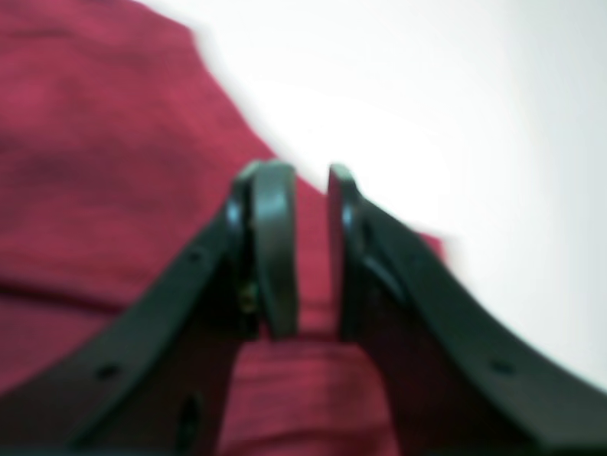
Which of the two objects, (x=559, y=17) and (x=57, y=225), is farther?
(x=559, y=17)

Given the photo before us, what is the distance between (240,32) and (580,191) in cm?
18.9

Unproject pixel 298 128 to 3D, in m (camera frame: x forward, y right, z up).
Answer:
(0.190, -0.002, 0.045)

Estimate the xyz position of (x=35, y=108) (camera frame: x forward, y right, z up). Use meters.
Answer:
(0.165, -0.105, 0.047)

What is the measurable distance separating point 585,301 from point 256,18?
0.207 m

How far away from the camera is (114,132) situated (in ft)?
0.558

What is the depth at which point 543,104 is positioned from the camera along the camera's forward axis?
0.749ft

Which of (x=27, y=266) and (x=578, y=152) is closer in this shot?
(x=27, y=266)

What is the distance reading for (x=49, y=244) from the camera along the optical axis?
0.154 metres

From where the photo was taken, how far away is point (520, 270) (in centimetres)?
19.2

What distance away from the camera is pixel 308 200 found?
0.177 metres

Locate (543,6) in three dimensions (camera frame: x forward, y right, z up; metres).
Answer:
(0.254, 0.148, 0.136)

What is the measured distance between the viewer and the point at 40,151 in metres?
0.161

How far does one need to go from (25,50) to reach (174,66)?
5.9 cm

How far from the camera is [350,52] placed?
0.210m

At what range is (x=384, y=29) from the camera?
0.220m

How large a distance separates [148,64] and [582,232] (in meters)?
0.221

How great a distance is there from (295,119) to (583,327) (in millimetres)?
163

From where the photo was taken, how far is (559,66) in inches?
9.47

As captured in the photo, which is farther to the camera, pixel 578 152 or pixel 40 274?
pixel 578 152

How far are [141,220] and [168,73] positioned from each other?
0.068 m
